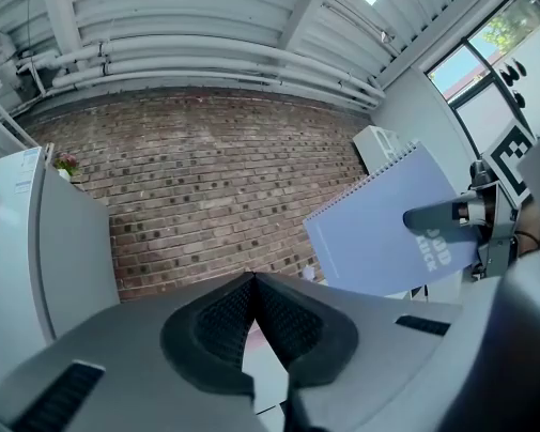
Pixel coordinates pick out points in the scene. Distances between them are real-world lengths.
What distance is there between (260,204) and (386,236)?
88.9 centimetres

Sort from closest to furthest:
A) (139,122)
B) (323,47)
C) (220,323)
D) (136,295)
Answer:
1. (220,323)
2. (136,295)
3. (139,122)
4. (323,47)

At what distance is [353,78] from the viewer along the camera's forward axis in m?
1.380

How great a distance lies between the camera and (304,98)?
158.3 centimetres

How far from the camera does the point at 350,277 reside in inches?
10.45

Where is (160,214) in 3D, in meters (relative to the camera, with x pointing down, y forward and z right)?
(0.006, 0.803, -0.615)

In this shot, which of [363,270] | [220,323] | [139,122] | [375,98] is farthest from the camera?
[375,98]

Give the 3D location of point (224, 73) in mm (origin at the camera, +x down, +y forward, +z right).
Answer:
(-1164, 981, -364)

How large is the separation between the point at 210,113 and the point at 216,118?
6.6cm

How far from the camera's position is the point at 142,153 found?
80.0 centimetres

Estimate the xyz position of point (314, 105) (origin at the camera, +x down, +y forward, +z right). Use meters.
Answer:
(-1.301, 1.627, 0.563)

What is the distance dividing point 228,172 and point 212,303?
1035mm

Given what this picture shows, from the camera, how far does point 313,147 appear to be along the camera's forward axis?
1.414m

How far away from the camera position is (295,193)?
1211 mm

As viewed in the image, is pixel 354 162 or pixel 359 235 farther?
pixel 354 162

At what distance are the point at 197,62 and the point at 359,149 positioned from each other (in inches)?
71.37

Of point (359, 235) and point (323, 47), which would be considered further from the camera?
point (323, 47)

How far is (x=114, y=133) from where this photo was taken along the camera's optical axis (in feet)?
2.371

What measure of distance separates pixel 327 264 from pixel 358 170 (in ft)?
5.591

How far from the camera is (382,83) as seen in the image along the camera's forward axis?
1810 millimetres

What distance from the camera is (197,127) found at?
987 mm

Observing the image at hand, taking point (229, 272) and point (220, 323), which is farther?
point (229, 272)

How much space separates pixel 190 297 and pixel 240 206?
0.949 meters
